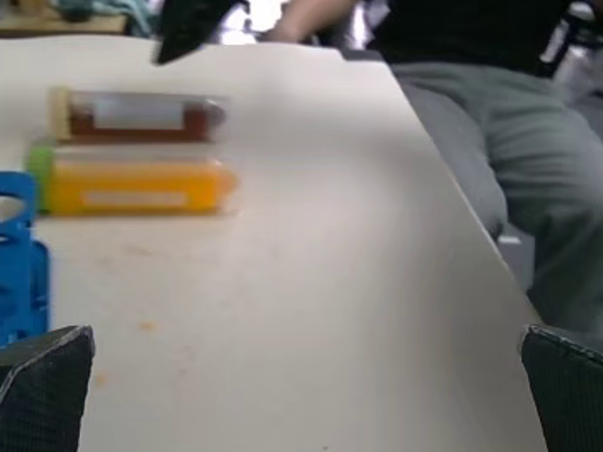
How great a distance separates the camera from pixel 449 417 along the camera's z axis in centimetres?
24.5

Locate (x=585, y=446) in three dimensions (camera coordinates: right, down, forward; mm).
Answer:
(36, 28, 84)

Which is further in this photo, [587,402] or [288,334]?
[288,334]

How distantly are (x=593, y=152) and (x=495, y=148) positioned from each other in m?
0.13

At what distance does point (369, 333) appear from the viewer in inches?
11.28

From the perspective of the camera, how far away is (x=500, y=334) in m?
0.29

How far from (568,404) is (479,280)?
24.8 centimetres

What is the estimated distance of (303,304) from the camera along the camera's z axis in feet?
0.98

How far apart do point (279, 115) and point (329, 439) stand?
30.0cm

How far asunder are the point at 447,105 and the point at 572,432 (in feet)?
3.03

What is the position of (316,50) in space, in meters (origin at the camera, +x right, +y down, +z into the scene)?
(0.013, -0.170, 0.662)

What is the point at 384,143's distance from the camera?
0.46m

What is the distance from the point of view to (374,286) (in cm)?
31.8

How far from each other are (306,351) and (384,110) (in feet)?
0.96

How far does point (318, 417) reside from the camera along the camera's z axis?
0.24 meters

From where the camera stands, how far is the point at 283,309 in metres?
0.29

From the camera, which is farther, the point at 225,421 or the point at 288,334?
the point at 288,334

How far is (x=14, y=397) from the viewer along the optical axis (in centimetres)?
6.8

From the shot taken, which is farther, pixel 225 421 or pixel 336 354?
pixel 336 354

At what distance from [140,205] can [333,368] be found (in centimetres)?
15.0

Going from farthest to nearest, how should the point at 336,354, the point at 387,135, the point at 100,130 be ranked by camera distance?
1. the point at 387,135
2. the point at 100,130
3. the point at 336,354

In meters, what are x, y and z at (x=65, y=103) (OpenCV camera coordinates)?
(-0.146, -0.076, 0.403)

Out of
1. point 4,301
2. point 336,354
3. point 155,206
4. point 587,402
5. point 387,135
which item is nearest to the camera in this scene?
point 587,402
